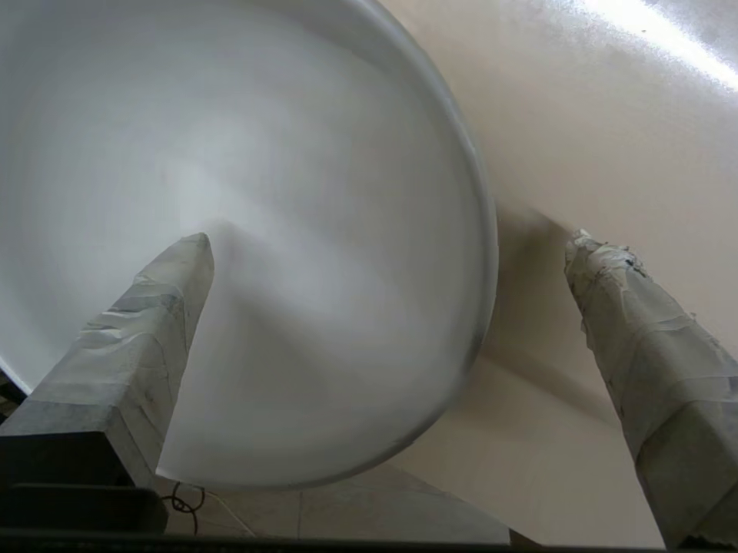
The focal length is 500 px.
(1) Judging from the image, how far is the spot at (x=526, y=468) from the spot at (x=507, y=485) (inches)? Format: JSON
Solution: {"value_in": 0.4}
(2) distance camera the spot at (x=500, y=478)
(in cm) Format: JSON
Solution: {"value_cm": 18.2}
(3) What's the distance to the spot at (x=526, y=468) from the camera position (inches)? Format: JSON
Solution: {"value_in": 7.1}
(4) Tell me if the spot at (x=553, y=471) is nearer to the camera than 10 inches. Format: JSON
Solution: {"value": true}
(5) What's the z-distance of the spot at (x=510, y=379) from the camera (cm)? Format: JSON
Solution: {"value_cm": 16.7}
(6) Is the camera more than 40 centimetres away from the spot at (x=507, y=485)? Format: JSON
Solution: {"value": false}
